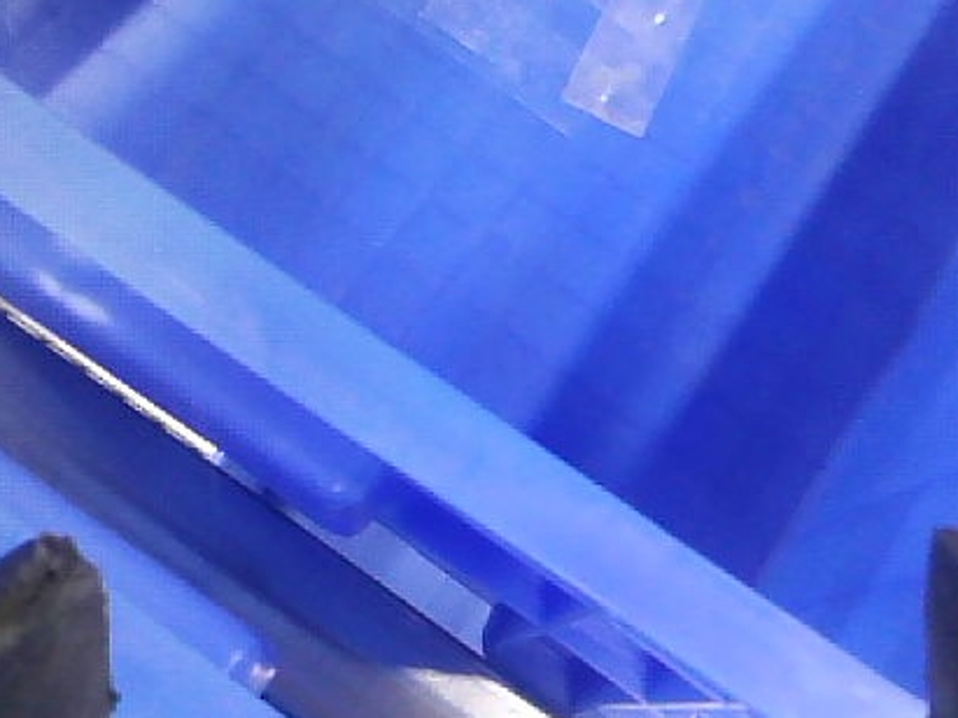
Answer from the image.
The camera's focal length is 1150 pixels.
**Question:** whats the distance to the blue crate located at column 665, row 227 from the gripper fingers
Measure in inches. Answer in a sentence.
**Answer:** The gap is 10.6 inches.

